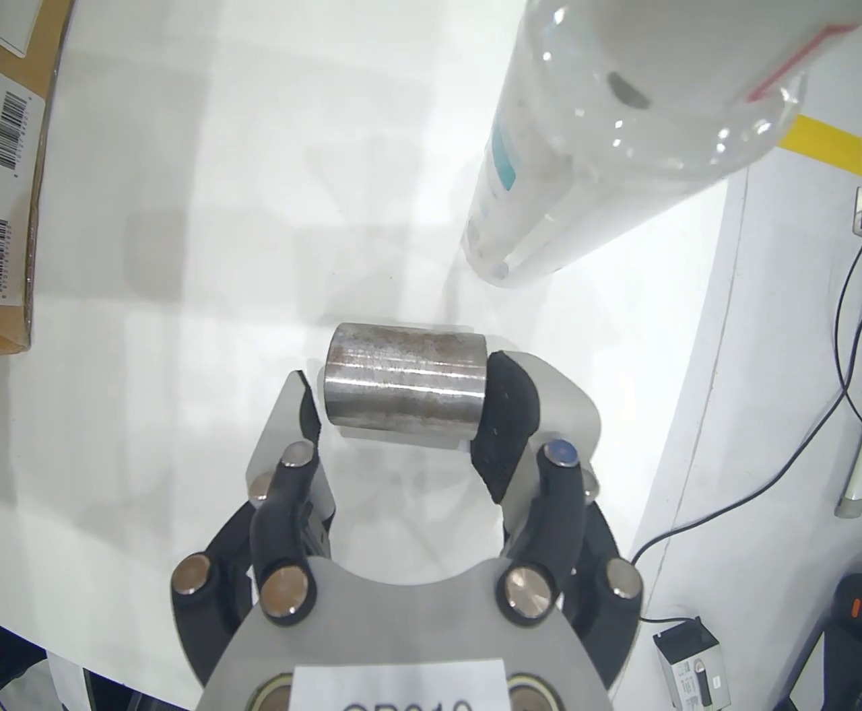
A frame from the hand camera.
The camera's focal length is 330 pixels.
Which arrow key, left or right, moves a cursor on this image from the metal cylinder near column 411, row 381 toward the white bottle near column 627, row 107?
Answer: right
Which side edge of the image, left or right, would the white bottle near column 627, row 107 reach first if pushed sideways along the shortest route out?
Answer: right
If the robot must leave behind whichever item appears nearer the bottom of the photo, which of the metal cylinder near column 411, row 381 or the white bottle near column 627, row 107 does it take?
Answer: the white bottle
